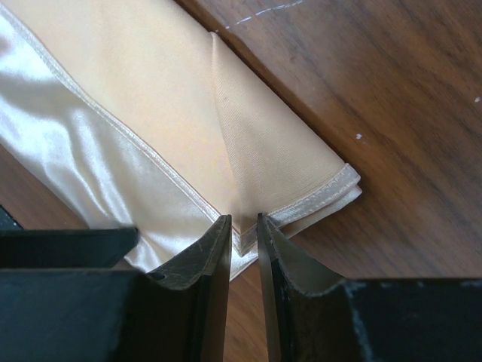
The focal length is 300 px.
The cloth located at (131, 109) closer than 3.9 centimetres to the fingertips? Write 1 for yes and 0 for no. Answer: 0
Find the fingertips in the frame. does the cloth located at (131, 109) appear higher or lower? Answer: higher
